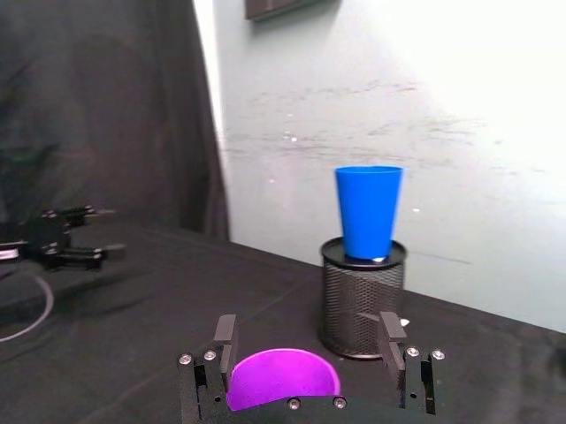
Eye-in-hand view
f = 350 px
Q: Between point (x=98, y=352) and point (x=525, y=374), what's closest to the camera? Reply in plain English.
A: Point (x=525, y=374) is in front.
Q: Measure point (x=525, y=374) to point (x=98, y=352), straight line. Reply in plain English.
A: My estimate is 0.408 m.
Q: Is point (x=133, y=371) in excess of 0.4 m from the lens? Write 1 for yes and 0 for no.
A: 0
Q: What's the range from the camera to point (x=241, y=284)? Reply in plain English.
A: Maybe 0.501 m.
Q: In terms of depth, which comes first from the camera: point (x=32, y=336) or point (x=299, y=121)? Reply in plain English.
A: It looks like point (x=32, y=336) is nearer.
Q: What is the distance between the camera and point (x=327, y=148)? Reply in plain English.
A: 0.822 m from the camera.
